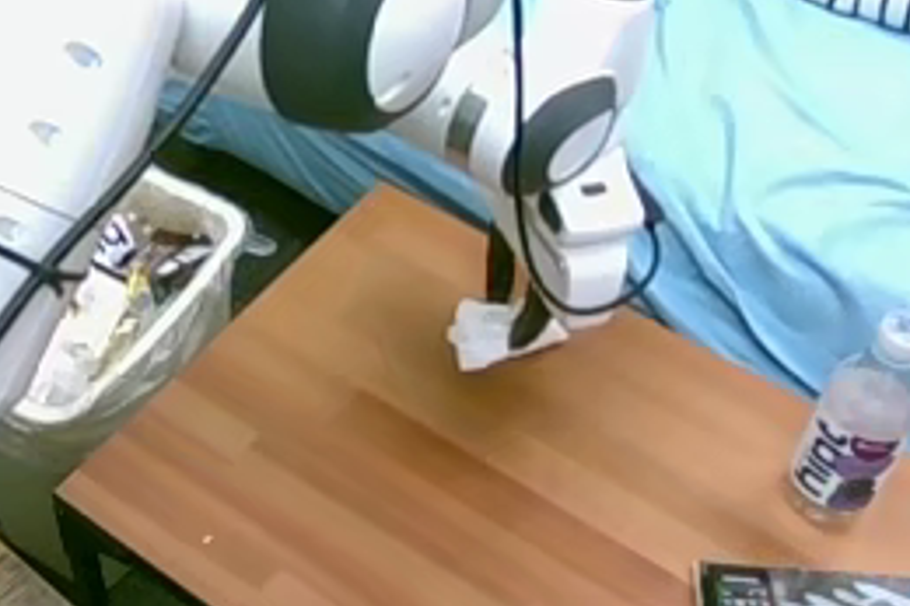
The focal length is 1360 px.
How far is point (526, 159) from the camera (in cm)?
87.2
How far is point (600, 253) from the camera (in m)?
0.98
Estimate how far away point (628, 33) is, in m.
0.91
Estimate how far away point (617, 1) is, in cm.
89.2
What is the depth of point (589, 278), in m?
0.98
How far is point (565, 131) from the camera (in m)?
0.87
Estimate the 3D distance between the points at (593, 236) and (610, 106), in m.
0.11
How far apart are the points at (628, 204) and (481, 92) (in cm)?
16.9
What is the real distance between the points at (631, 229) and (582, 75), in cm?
14.2
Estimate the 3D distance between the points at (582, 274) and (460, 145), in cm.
15.8
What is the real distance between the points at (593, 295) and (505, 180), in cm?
15.7
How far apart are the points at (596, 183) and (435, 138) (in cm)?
14.8
